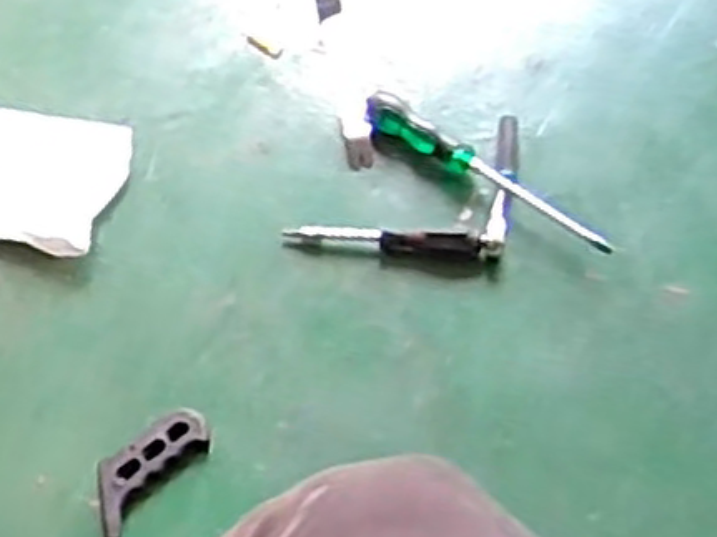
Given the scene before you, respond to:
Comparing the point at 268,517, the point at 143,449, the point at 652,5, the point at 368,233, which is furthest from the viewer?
the point at 652,5

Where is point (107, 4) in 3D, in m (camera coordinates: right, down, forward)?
(-0.254, -0.268, 1.115)

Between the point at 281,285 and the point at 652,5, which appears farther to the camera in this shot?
the point at 652,5

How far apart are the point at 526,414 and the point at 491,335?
7.8 cm

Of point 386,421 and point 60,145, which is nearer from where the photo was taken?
point 386,421

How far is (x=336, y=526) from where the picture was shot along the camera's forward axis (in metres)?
0.500

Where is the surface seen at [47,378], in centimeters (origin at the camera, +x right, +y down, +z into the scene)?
(-26.6, 9.4, 93.5)

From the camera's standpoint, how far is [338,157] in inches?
40.77

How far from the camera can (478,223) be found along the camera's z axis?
98.9 centimetres

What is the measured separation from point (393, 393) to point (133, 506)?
233mm

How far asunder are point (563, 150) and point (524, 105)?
59mm

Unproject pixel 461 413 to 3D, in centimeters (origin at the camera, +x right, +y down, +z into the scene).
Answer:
(8.6, 12.1, 92.6)

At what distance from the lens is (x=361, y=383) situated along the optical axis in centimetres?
93.1

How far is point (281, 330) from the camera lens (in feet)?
3.127

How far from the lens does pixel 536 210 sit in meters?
1.000

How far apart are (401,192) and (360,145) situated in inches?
2.42

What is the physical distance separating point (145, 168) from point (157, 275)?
0.113 m

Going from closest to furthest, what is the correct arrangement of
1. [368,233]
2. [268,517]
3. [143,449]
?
1. [268,517]
2. [143,449]
3. [368,233]

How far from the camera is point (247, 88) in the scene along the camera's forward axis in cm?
107.1

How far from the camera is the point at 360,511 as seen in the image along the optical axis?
0.503 metres

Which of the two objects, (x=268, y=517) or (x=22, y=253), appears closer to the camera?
(x=268, y=517)

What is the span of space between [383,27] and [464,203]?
214mm

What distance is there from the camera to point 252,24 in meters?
1.103
